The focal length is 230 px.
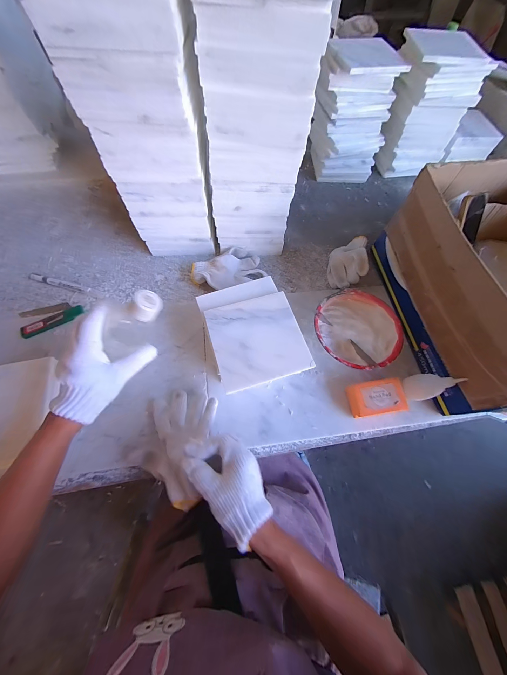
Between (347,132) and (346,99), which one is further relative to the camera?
(347,132)

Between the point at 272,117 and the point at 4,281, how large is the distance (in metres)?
0.650

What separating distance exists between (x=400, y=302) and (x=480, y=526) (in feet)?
3.655

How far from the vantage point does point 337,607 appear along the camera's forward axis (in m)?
0.250

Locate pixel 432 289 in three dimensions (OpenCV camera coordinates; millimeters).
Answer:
(314, -84, 410)

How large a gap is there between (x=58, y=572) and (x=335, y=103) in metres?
1.811

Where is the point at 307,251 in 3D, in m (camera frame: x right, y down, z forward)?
(0.139, -0.222, 0.601)

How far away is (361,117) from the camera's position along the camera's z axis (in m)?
0.608

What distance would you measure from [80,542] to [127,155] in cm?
136.8

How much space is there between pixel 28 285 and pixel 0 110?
0.433m

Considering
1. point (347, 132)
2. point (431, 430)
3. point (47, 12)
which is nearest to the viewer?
point (47, 12)

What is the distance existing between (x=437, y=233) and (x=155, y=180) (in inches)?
19.12

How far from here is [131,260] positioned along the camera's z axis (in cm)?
57.0

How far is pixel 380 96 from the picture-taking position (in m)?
0.567

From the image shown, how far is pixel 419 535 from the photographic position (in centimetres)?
97.1

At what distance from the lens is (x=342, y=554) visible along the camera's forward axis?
956 millimetres

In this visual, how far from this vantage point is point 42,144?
630 mm

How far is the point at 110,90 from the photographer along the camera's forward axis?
303mm

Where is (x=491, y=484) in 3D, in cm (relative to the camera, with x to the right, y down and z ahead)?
(102.5, 63.3, 100.6)

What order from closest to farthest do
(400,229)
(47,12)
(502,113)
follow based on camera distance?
1. (47,12)
2. (400,229)
3. (502,113)

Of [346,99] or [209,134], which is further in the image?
[346,99]

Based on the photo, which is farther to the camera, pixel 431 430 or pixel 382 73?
pixel 431 430

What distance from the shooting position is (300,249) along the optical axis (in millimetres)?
603
